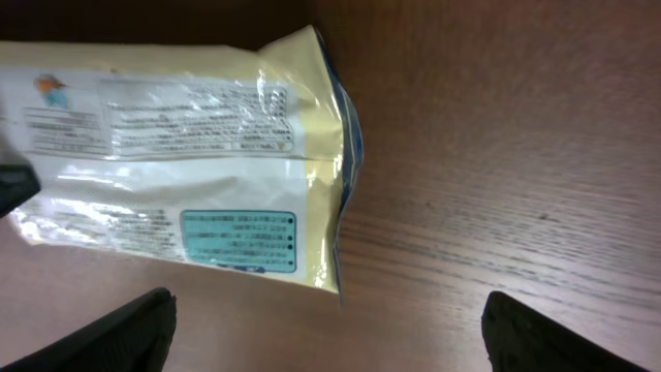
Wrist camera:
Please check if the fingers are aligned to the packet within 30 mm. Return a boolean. False
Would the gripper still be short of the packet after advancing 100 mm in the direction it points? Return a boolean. False
